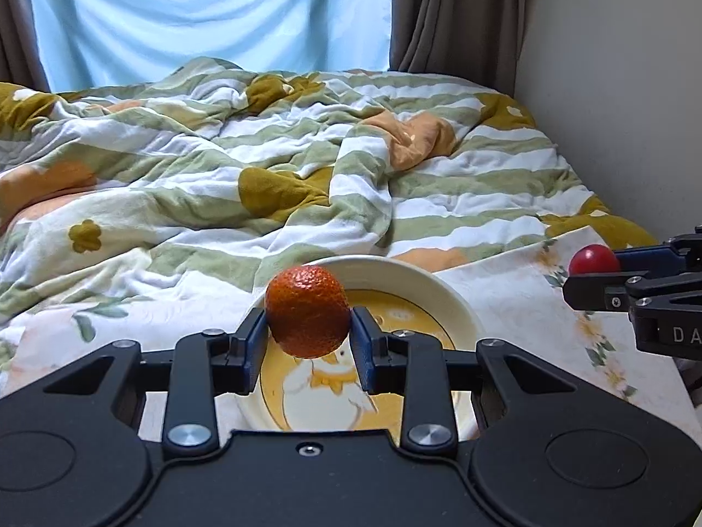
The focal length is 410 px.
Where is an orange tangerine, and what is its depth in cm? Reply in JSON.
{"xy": [306, 310], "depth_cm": 13.6}
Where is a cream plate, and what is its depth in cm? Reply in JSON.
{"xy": [457, 302], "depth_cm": 31.5}
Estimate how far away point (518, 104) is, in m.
1.047
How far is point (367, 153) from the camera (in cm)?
76.3
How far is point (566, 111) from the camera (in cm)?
97.1
